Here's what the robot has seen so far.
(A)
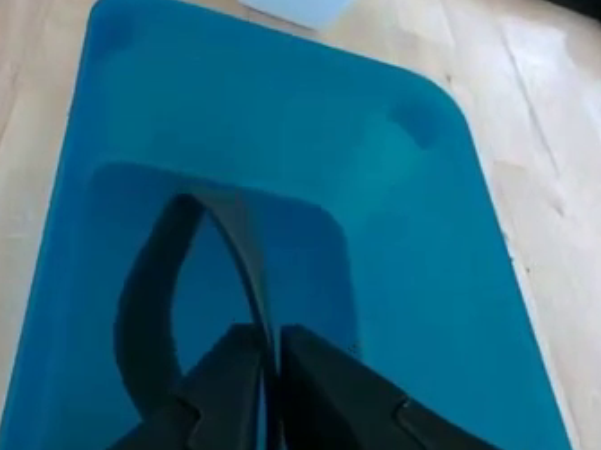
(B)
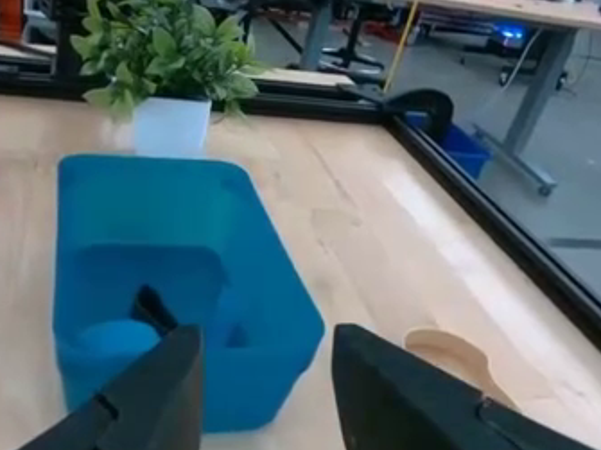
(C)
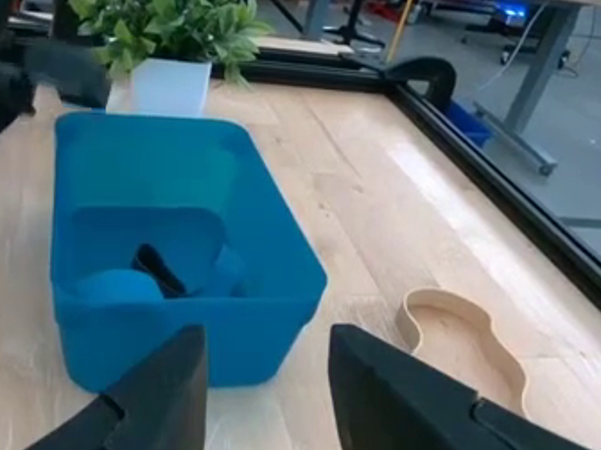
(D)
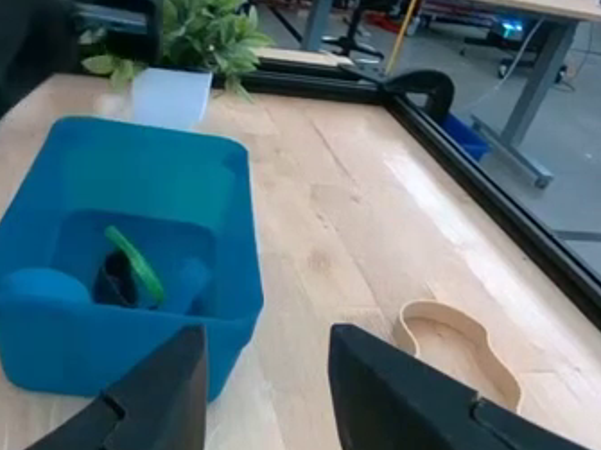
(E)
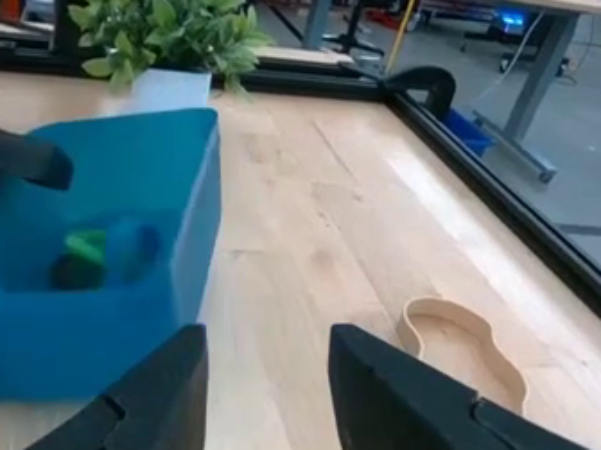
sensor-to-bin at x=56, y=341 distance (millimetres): 233
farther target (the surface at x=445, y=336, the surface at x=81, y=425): surface at x=445, y=336
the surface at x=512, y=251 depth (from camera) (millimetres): 494
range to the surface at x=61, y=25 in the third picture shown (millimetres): 576
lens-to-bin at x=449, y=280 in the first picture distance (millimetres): 194
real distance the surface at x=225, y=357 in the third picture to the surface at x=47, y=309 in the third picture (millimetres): 110
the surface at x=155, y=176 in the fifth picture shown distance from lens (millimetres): 385
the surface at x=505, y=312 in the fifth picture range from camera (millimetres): 418
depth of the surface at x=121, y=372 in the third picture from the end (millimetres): 258
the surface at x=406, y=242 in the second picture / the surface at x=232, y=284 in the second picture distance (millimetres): 175
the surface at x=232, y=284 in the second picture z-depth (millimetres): 399
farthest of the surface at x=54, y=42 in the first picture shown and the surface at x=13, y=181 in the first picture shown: surface at x=54, y=42 in the first picture shown
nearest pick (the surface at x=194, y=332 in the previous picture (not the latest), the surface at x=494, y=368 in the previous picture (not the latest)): surface at x=194, y=332 in the previous picture (not the latest)
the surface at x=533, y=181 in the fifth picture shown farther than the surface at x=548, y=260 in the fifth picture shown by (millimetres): 2376
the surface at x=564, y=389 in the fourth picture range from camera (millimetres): 372
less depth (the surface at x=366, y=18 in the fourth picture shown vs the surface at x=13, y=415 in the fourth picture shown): surface at x=13, y=415 in the fourth picture shown
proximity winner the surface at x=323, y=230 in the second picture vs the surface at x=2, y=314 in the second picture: surface at x=2, y=314 in the second picture
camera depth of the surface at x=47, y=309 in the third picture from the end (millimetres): 305
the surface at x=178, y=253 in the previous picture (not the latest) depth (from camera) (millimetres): 387
